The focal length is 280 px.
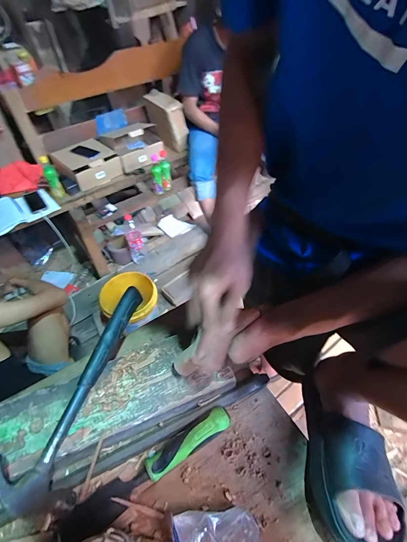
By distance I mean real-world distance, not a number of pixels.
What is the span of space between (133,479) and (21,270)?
1636 mm

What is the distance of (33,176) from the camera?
4.696 ft

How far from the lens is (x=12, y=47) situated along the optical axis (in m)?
1.343

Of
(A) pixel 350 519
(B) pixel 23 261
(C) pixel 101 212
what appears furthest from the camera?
(B) pixel 23 261

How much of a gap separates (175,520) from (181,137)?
1.651 m

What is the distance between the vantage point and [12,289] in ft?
3.898

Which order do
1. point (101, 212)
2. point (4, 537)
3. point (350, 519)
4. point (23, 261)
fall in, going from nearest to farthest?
point (350, 519), point (4, 537), point (101, 212), point (23, 261)

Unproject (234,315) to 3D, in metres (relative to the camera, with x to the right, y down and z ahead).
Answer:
(0.039, 0.056, 0.359)

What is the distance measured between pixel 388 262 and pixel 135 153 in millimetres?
1452

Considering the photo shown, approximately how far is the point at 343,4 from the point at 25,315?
114.1 centimetres

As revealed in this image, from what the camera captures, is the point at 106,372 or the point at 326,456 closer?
the point at 326,456

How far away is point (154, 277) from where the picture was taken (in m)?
1.633

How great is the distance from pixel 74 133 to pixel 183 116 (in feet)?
1.941

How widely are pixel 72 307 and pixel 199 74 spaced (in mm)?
1335

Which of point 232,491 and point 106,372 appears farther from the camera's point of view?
point 106,372

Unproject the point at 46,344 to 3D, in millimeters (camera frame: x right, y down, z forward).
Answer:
(-733, 343, 1329)

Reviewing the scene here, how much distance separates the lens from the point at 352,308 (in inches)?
12.69

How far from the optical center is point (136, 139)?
158.3 cm

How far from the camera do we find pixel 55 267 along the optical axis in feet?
5.790

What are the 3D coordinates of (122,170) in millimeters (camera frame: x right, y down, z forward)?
(-425, -531, 1494)

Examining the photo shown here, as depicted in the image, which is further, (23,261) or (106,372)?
(23,261)

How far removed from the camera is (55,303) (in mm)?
1080

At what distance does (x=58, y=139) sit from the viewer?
4.935 ft
